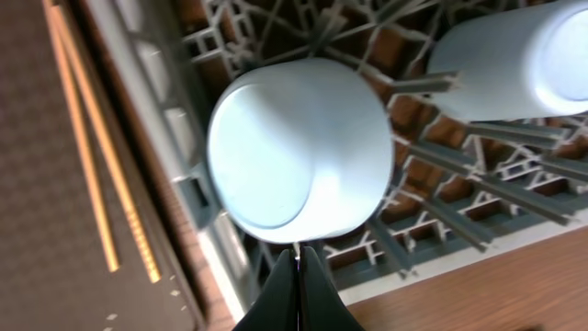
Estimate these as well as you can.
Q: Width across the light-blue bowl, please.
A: Looks like 11.0 cm.
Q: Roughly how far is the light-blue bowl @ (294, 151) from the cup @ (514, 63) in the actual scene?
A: About 12.2 cm.
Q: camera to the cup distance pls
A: I'd say 15.2 cm.
